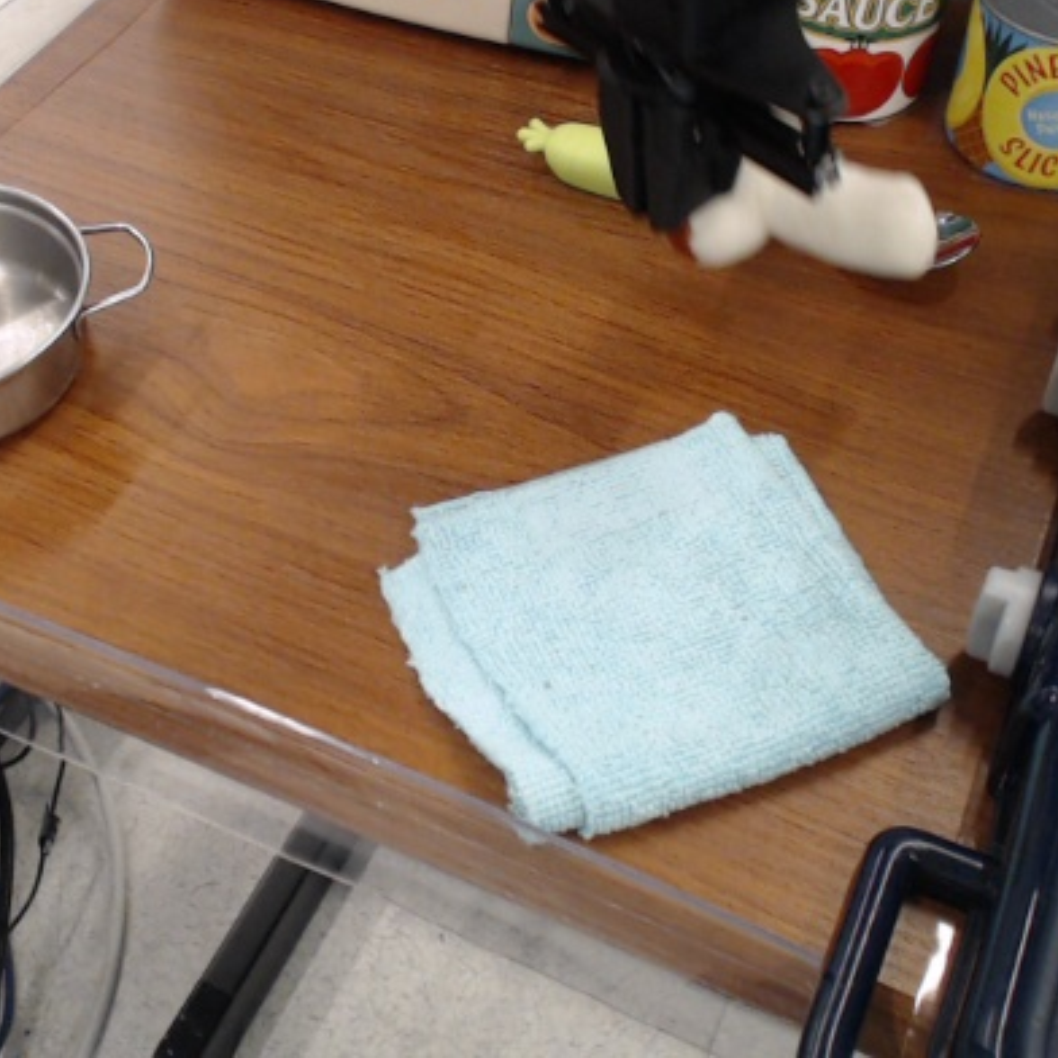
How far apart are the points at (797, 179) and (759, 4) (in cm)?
4.4
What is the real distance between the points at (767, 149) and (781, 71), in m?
0.021
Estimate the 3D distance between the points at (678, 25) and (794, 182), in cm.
4.8
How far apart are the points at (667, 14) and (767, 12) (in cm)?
3.0
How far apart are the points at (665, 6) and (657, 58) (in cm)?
1.5
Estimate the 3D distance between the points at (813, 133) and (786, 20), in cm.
3.3
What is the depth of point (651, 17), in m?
0.400
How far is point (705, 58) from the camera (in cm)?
39.9
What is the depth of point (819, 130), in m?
0.391
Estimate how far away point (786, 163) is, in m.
0.403
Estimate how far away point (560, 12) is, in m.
0.444
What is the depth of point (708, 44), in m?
0.400
